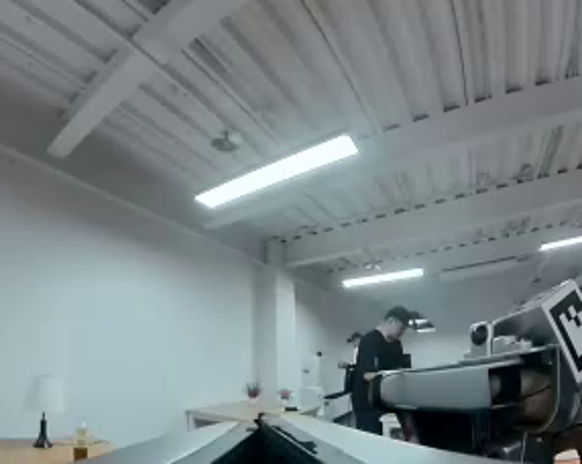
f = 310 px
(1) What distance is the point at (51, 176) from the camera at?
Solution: 170.0cm from the camera.
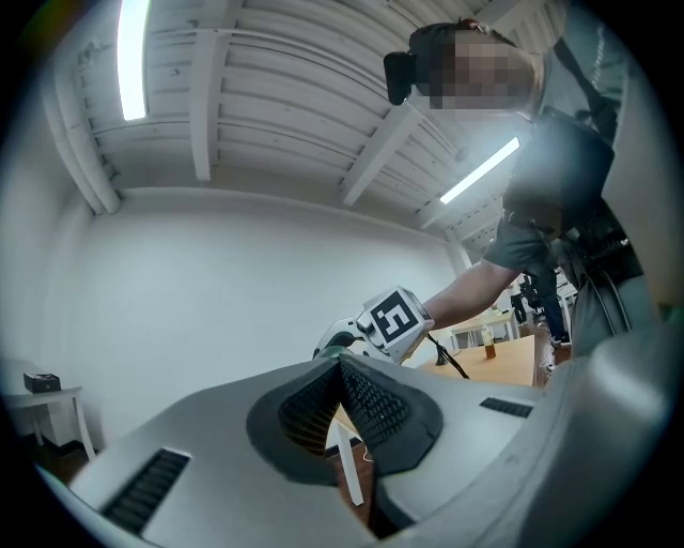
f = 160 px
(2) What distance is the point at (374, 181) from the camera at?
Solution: 172.9cm from the camera.
